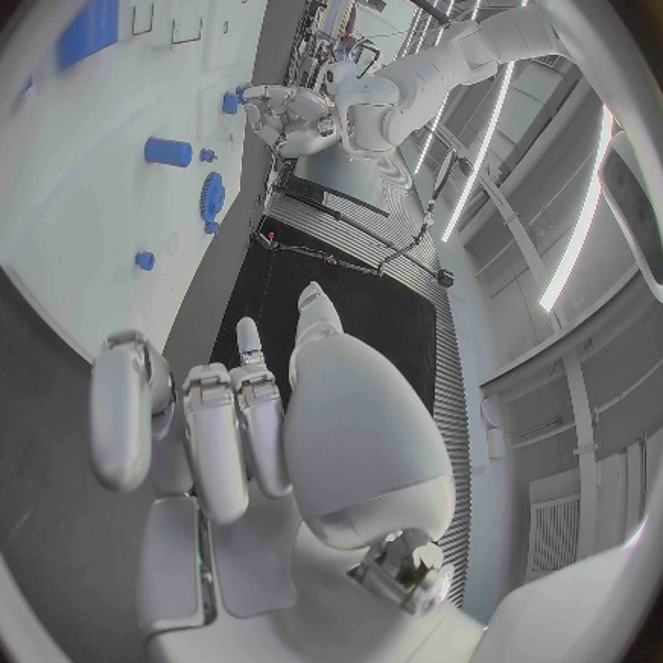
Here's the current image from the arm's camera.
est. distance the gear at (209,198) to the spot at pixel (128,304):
17.0 cm
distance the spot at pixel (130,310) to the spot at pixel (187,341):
20.9 cm
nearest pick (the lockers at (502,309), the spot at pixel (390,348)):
lockers not found
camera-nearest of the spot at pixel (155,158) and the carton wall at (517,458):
carton wall not found
